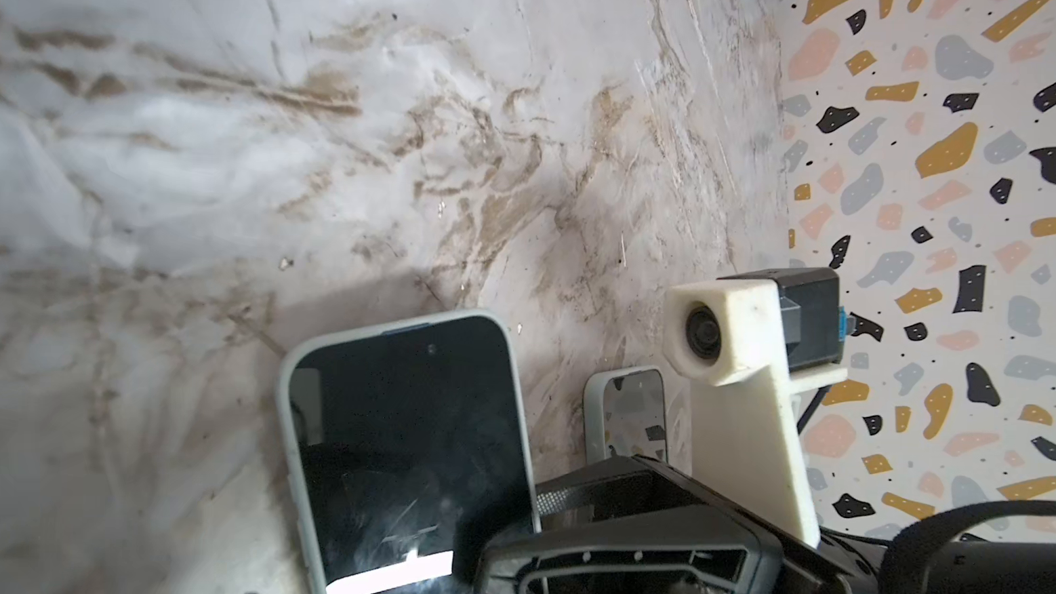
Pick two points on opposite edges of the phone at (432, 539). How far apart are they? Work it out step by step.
Real span ≈ 7.0 cm
Edge pixels: (305, 561), (531, 523)
Span in pixels = √((531 - 305)² + (561 - 523)²) = 229 px
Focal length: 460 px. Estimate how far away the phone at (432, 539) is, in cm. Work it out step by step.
Distance from the camera = focal length · real span / span in pixels = 460 · 7.0 / 229 = 14.1 cm
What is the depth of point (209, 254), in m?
0.11
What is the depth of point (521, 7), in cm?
20.7
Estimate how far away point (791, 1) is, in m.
0.67
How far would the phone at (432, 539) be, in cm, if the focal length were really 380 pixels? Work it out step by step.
Distance from the camera = focal length · real span / span in pixels = 380 · 7.0 / 229 = 11.6 cm
